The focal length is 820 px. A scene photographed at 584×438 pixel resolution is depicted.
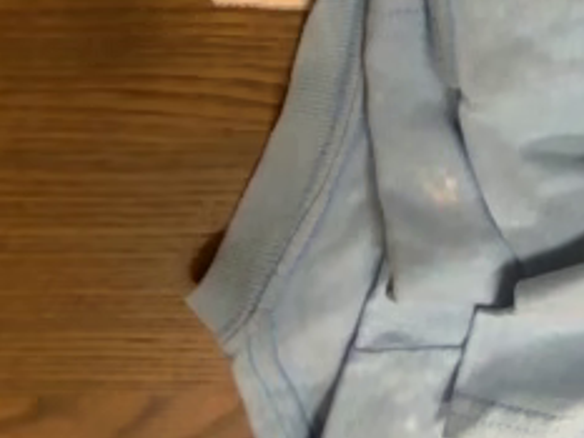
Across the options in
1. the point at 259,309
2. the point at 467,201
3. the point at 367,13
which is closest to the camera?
the point at 367,13

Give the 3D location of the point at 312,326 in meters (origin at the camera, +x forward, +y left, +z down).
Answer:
(0.259, -0.007, 0.034)

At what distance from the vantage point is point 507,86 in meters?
0.218

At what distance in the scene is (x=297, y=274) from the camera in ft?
0.821

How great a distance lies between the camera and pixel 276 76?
0.727 ft

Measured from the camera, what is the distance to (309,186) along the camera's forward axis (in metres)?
0.236

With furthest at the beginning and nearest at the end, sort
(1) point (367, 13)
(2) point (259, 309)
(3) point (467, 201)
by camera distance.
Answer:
(2) point (259, 309)
(3) point (467, 201)
(1) point (367, 13)

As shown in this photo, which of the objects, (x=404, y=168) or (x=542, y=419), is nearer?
(x=404, y=168)

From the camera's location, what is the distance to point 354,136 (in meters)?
0.228

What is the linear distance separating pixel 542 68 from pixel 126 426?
0.180 meters

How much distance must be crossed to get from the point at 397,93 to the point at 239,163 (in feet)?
0.160

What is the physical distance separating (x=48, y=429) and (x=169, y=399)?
1.76 inches

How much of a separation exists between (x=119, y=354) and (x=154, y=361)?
0.45 inches

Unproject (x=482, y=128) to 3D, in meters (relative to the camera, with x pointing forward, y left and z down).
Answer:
(0.224, -0.053, -0.025)

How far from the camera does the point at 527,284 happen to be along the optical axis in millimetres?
244

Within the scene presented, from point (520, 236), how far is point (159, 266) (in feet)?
0.358

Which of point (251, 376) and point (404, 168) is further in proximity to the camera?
point (251, 376)

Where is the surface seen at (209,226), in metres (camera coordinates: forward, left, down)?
(0.244, 0.024, 0.002)

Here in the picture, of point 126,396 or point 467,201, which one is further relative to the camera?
point 126,396

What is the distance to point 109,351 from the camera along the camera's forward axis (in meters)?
0.268

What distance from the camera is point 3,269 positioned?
10.05 inches

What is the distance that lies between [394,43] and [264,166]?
0.165ft

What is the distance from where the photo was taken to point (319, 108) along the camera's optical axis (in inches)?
8.86
